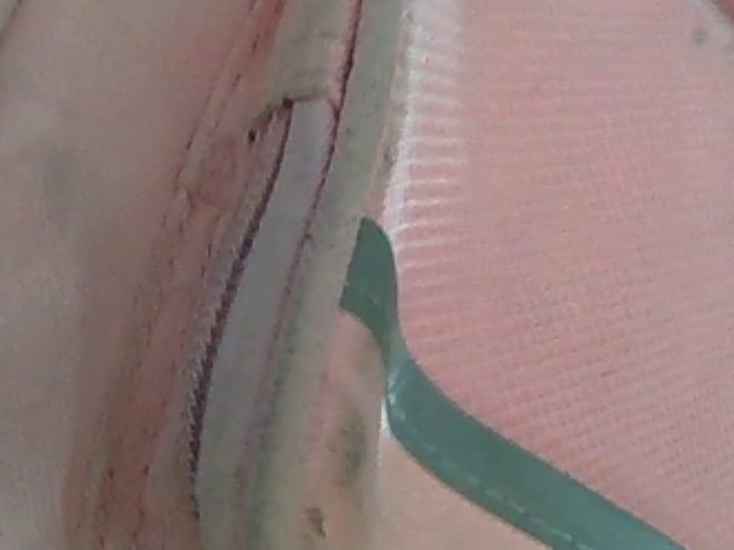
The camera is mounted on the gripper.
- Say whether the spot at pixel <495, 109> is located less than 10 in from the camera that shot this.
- yes
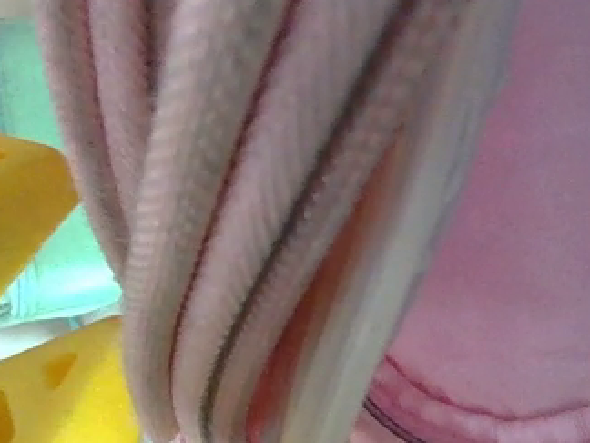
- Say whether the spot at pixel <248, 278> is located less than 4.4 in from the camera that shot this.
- yes
